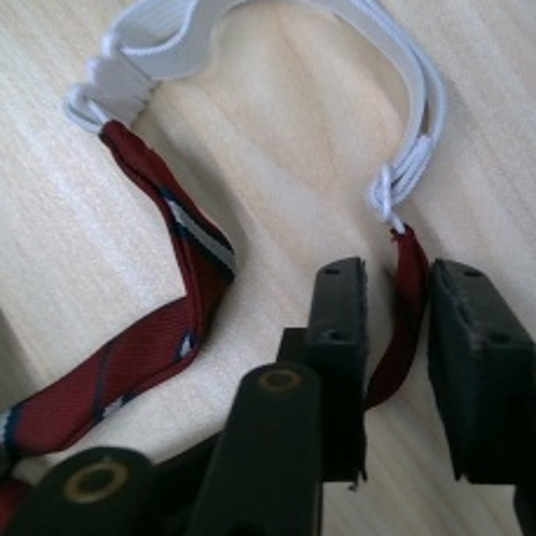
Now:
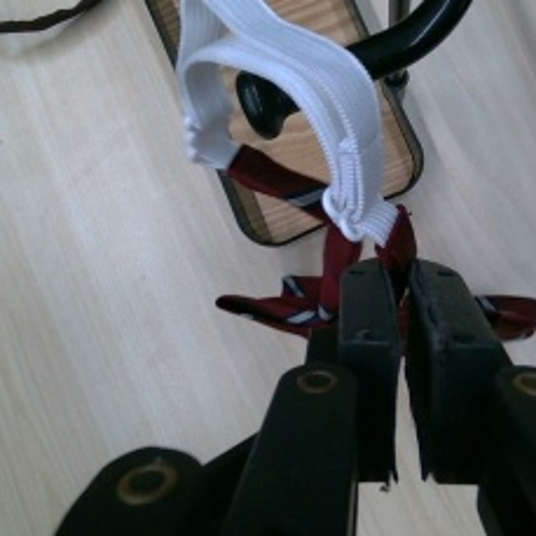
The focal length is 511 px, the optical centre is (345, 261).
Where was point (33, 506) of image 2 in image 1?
out of view
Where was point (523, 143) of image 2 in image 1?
out of view
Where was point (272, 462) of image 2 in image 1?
on the gripper
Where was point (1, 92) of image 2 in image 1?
out of view
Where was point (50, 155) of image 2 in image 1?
out of view
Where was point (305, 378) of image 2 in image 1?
on the gripper
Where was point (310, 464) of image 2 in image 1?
on the gripper
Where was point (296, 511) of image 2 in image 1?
on the gripper
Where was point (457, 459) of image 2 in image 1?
on the gripper
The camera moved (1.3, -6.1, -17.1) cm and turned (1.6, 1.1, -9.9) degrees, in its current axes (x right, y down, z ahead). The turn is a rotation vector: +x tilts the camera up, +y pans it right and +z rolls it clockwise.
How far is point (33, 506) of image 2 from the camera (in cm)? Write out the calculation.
Same point in image 1: out of view, so can't triangulate
Depth ≈ 28.4 cm
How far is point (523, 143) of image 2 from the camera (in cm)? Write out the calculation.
Same point in image 1: out of view, so can't triangulate
Depth ≈ 28.3 cm
